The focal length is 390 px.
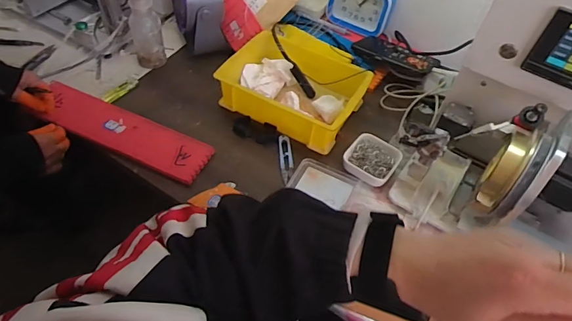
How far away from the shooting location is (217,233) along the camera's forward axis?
0.334 m

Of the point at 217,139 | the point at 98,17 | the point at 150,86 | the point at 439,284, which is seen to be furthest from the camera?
the point at 98,17

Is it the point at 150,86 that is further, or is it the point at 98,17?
the point at 98,17

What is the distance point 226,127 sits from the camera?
71.1 centimetres

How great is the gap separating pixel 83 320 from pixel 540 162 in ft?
1.525

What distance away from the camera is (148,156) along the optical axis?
63.5cm

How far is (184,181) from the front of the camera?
623mm

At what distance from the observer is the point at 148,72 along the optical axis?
79.0cm

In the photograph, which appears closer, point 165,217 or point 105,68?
point 165,217

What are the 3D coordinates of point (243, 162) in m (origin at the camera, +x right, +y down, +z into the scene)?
(-0.072, 0.003, 0.665)

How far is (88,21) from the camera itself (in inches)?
32.47

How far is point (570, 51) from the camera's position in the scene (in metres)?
0.460

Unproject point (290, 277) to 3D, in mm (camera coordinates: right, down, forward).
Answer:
(3, 96, 319)

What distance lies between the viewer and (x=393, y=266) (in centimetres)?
29.2

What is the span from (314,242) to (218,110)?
18.69 inches

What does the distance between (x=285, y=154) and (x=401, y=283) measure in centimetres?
40.7

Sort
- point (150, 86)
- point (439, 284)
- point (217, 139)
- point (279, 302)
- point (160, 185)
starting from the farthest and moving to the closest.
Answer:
point (150, 86), point (217, 139), point (160, 185), point (279, 302), point (439, 284)

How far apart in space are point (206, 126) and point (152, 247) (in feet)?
1.383

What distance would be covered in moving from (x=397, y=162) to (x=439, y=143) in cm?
12.4

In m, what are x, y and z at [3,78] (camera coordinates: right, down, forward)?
(-0.482, -0.139, 0.664)

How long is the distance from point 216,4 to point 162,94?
20.4cm

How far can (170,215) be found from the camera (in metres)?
0.351

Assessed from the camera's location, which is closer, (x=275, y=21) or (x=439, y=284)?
(x=439, y=284)
